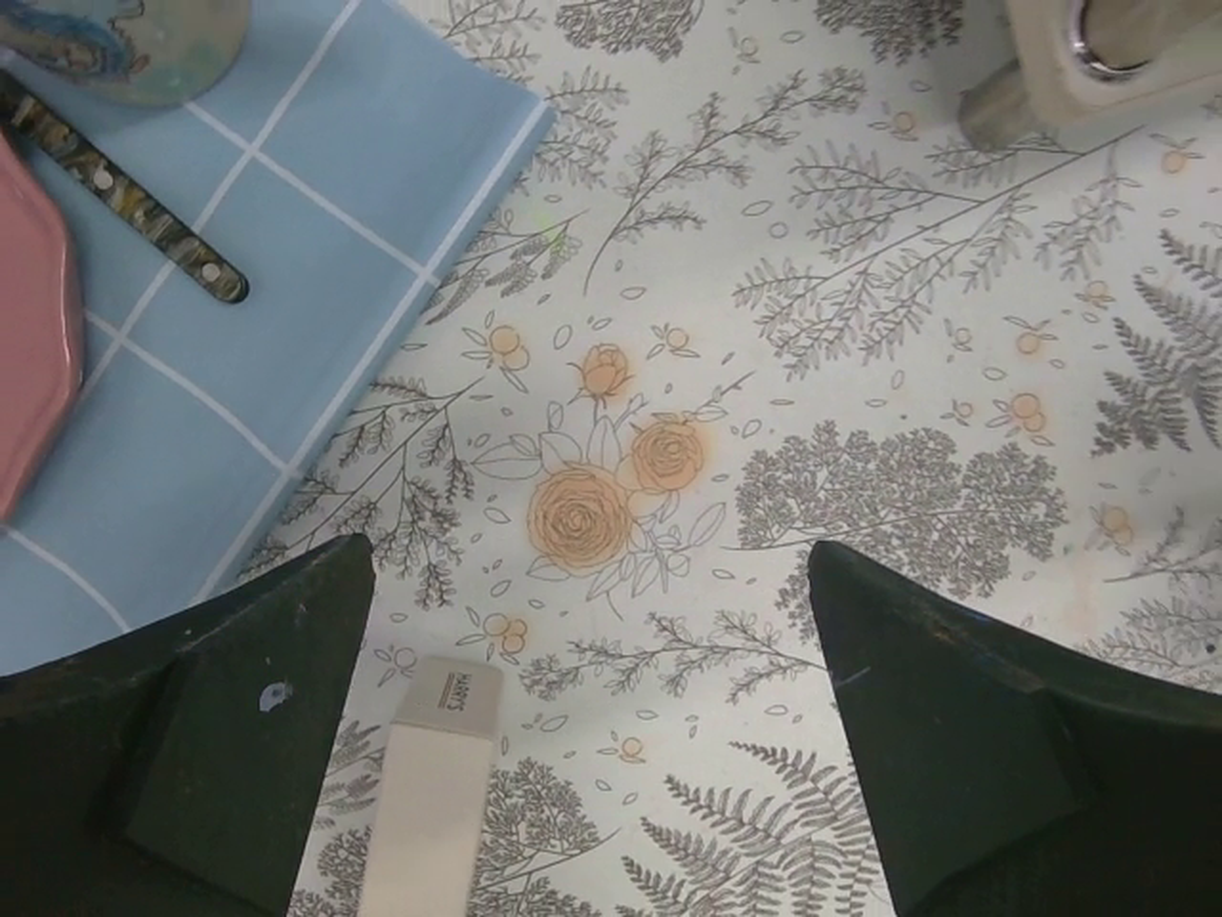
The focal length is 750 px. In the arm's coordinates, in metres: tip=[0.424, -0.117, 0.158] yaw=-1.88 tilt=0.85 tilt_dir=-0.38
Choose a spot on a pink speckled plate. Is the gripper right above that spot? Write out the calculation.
Pink speckled plate: pixel (41, 295)
Spot straight below the gripper: (565, 501)
Offset right in the image: about -0.179 m
Offset up in the image: about 0.072 m
Image right, in the arm's axes = (cos(yaw), sin(yaw)) = (cos(-1.88), sin(-1.88)) = (-0.304, -0.953)
Image up, in the arm's axes = (-sin(yaw), cos(yaw)) = (0.953, -0.304)
Move = offset right * image right + offset up * image up = -0.179 * (-0.304, -0.953) + 0.072 * (0.953, -0.304) = (0.123, 0.149) m
Goal = tip + move = (0.424, -0.117) + (0.123, 0.149) = (0.547, 0.032) m
Distance to move = sqrt(0.123^2 + 0.149^2) = 0.193 m
Lined up (within 0.02 m)? 0.193 >= 0.02, so no
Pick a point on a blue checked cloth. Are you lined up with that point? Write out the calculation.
Blue checked cloth: pixel (354, 151)
Spot straight below the gripper: (565, 501)
Offset right in the image: about -0.076 m
Offset up in the image: about 0.125 m
Image right, in the arm's axes = (cos(yaw), sin(yaw)) = (cos(-1.88), sin(-1.88)) = (-0.304, -0.953)
Image up, in the arm's axes = (-sin(yaw), cos(yaw)) = (0.953, -0.304)
Move = offset right * image right + offset up * image up = -0.076 * (-0.304, -0.953) + 0.125 * (0.953, -0.304) = (0.142, 0.034) m
Goal = tip + move = (0.424, -0.117) + (0.142, 0.034) = (0.566, -0.083) m
Distance to move = sqrt(0.142^2 + 0.034^2) = 0.146 m
Lined up (within 0.02 m)? 0.146 >= 0.02, so no
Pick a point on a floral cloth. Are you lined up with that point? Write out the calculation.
Floral cloth: pixel (760, 319)
Spot straight below the gripper: (565, 501)
Offset right in the image: about 0.074 m
Offset up in the image: about 0.069 m
Image right, in the arm's axes = (cos(yaw), sin(yaw)) = (cos(-1.88), sin(-1.88)) = (-0.304, -0.953)
Image up, in the arm's axes = (-sin(yaw), cos(yaw)) = (0.953, -0.304)
Move = offset right * image right + offset up * image up = 0.074 * (-0.304, -0.953) + 0.069 * (0.953, -0.304) = (0.043, -0.091) m
Goal = tip + move = (0.424, -0.117) + (0.043, -0.091) = (0.467, -0.208) m
Distance to move = sqrt(0.043^2 + (-0.091)^2) = 0.101 m
Lined up (within 0.02 m)? 0.101 >= 0.02, so no
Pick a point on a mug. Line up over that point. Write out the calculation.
Mug: pixel (142, 52)
Spot straight below the gripper: (565, 501)
Offset right in the image: about -0.130 m
Offset up in the image: about 0.140 m
Image right, in the arm's axes = (cos(yaw), sin(yaw)) = (cos(-1.88), sin(-1.88)) = (-0.304, -0.953)
Image up, in the arm's axes = (-sin(yaw), cos(yaw)) = (0.953, -0.304)
Move = offset right * image right + offset up * image up = -0.130 * (-0.304, -0.953) + 0.140 * (0.953, -0.304) = (0.173, 0.081) m
Goal = tip + move = (0.424, -0.117) + (0.173, 0.081) = (0.597, -0.036) m
Distance to move = sqrt(0.173^2 + 0.081^2) = 0.191 m
Already lined up (within 0.02 m)? 0.191 >= 0.02, so no
